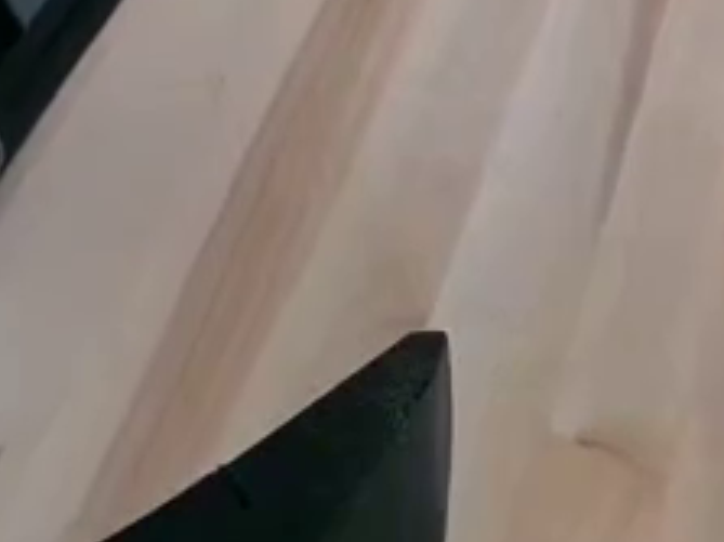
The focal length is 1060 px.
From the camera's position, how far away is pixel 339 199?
0.37 meters

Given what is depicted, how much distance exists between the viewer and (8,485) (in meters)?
0.32

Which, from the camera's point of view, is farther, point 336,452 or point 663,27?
point 663,27

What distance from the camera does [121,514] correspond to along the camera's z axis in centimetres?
31.7

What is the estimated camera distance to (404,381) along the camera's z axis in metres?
0.09

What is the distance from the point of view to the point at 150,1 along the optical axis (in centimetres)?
39.4

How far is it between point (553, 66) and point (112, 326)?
0.601 ft

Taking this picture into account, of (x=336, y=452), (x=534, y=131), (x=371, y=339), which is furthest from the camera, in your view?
(x=534, y=131)

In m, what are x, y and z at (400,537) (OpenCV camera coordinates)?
(0.003, 0.021, 0.087)

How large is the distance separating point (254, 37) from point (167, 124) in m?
0.05

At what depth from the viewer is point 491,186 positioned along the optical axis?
1.227ft

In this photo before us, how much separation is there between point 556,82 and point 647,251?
3.00 inches

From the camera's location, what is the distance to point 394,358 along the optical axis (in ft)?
0.33

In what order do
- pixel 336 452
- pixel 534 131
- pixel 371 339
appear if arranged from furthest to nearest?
pixel 534 131 → pixel 371 339 → pixel 336 452

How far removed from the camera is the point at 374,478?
0.261ft

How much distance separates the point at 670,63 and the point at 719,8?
4.2 centimetres

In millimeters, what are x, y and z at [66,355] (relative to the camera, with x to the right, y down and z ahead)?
(-84, 24, 336)

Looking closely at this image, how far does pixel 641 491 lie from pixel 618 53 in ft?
0.57

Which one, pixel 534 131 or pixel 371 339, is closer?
pixel 371 339

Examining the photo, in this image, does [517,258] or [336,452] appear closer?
[336,452]

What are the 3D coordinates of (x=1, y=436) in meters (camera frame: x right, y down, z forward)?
(-0.097, 0.045, 0.324)

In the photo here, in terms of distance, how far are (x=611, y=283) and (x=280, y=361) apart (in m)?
0.11

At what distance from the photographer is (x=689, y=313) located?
35.8cm
